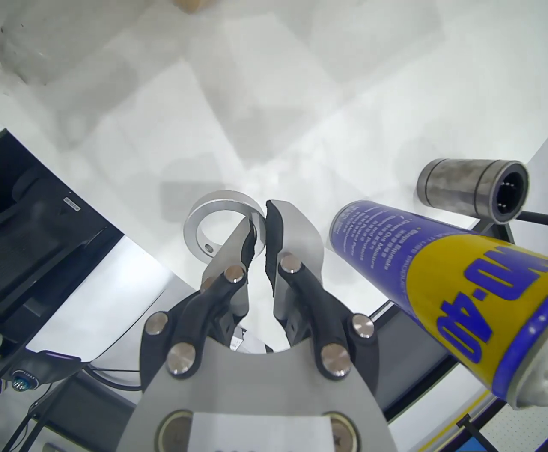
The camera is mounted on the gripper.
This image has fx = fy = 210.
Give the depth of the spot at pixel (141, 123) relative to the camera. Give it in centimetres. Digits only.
16.4
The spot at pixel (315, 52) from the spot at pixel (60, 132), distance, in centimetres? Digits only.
22.0
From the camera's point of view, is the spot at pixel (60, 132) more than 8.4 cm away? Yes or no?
yes
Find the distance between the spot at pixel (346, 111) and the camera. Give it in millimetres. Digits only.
182
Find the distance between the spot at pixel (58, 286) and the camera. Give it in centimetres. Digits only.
48.3
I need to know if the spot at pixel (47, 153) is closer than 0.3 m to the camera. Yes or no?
yes
